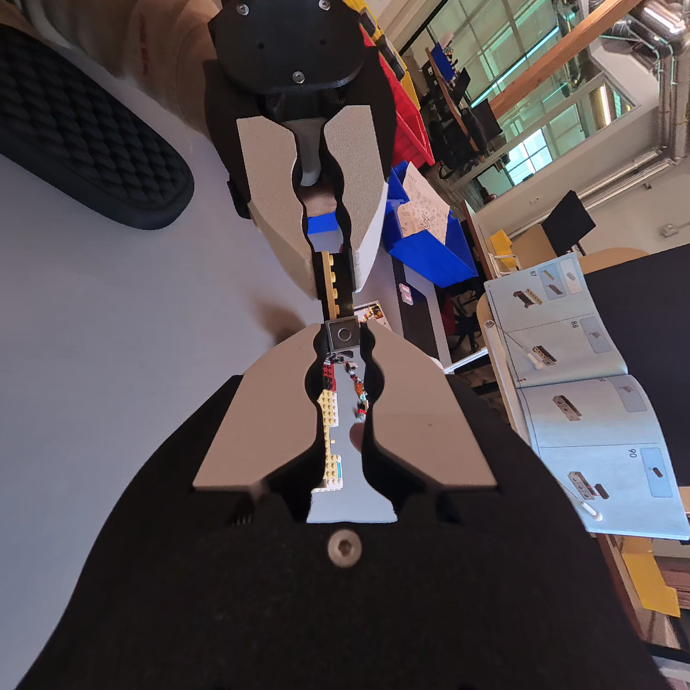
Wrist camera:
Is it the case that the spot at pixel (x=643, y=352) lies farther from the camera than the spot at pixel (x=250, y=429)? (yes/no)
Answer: yes
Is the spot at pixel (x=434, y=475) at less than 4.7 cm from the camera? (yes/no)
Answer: no
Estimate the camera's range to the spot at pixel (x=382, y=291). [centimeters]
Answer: Roughly 58.5 cm from the viewpoint.
